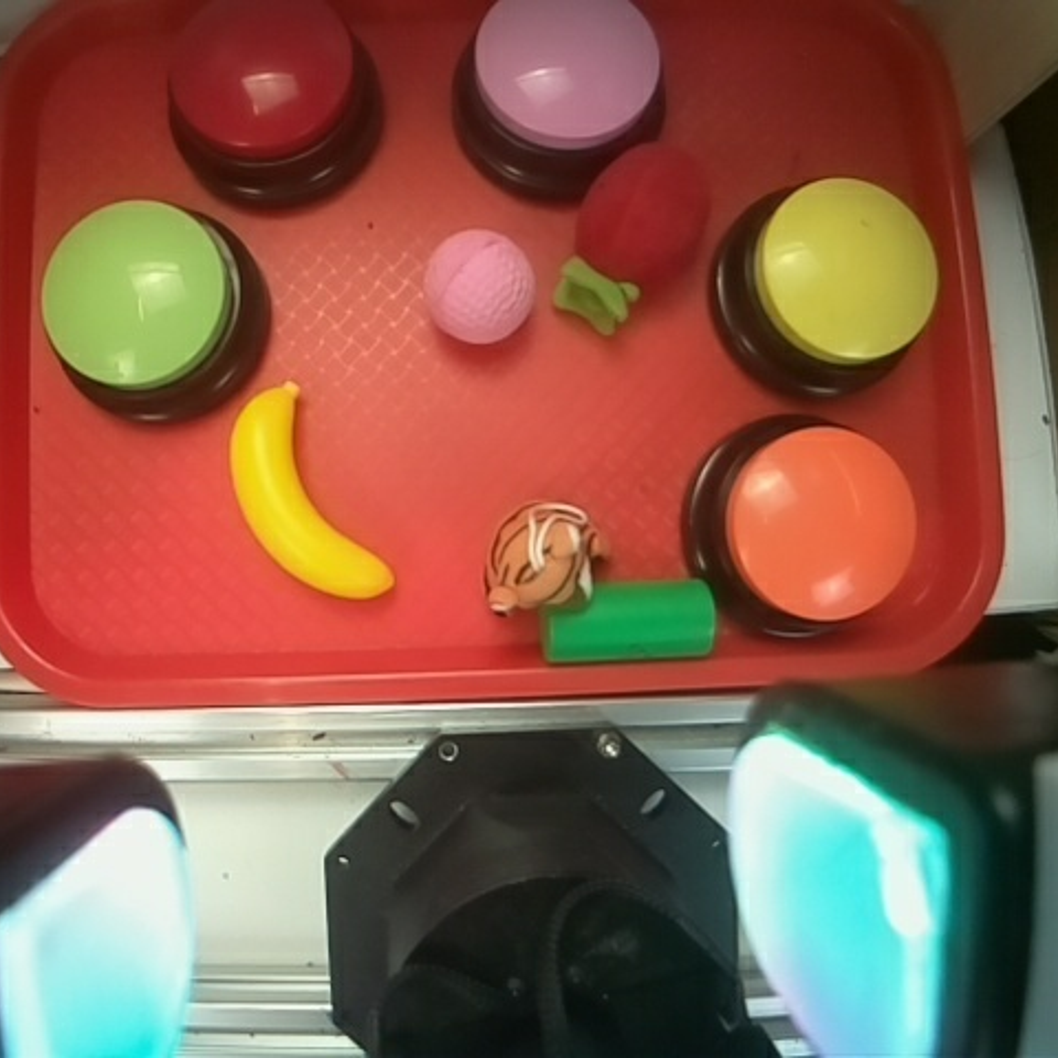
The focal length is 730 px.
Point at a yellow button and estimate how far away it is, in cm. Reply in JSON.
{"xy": [840, 278], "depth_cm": 26.9}
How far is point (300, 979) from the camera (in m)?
0.284
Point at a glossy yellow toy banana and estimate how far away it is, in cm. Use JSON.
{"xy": [300, 494], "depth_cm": 28.0}
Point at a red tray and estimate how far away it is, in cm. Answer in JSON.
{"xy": [126, 638], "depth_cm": 28.9}
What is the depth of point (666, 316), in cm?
29.9
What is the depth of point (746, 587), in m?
0.271
